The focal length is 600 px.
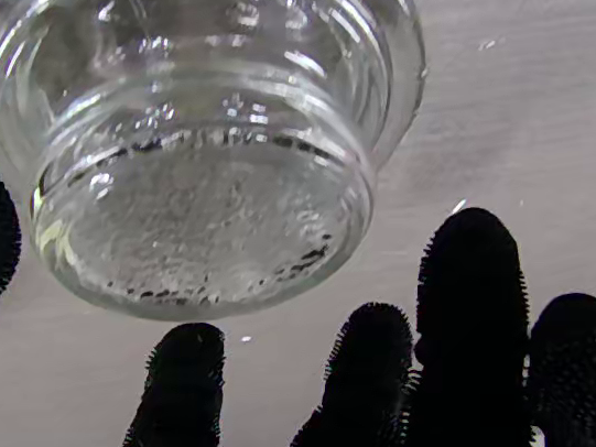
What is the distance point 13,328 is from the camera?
0.226 metres

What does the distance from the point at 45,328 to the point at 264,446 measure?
0.770 feet

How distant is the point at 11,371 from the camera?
25.8 cm

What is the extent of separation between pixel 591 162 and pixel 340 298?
10.6 cm

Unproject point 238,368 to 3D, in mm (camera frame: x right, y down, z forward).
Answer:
(-29, 71, 295)

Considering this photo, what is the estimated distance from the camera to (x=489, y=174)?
0.193 metres

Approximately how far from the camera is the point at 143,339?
0.250 m

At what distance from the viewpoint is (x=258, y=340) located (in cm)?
27.3

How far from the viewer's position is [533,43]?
14.9 centimetres

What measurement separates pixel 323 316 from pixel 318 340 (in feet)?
0.092

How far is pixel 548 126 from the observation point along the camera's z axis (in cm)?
17.7

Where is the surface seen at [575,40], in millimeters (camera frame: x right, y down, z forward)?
(69, -45, 150)

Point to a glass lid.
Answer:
(182, 105)

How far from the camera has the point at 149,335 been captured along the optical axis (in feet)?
0.817

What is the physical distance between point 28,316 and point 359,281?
0.126 metres
